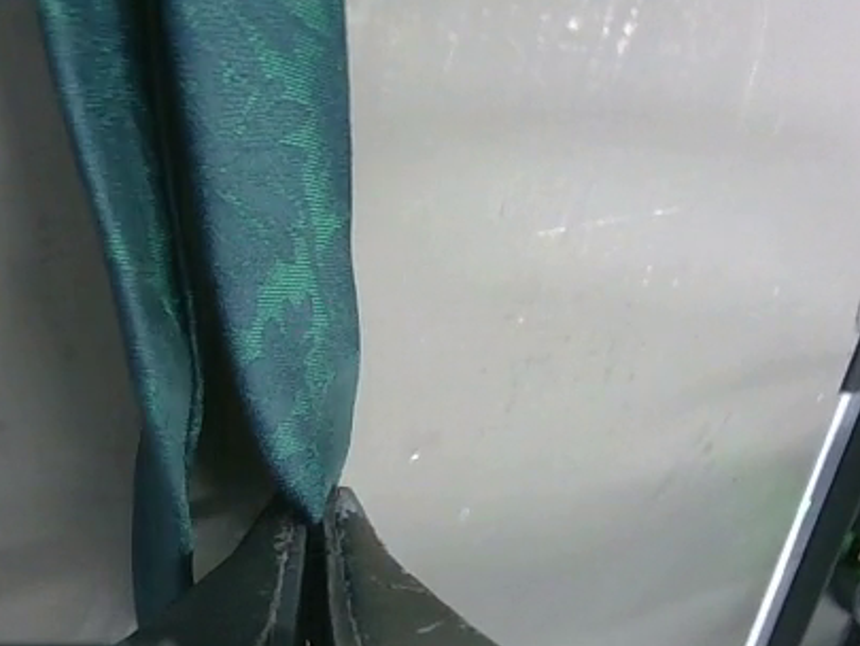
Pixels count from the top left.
The teal fabric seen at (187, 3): nearer than 36 mm to the end effector's fingertips? no
